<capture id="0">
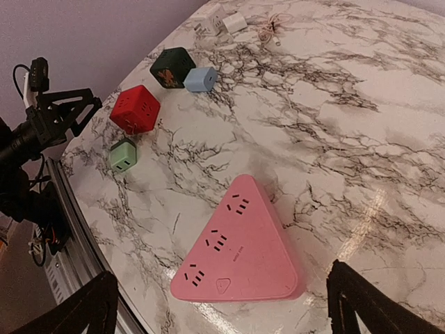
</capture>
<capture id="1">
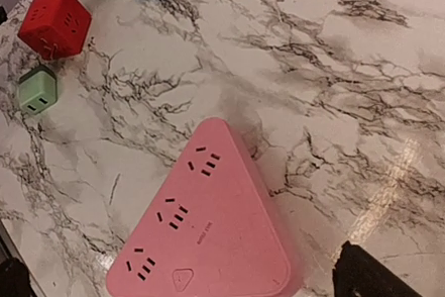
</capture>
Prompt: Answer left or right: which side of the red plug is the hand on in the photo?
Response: Right

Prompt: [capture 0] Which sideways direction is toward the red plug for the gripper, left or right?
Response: Left

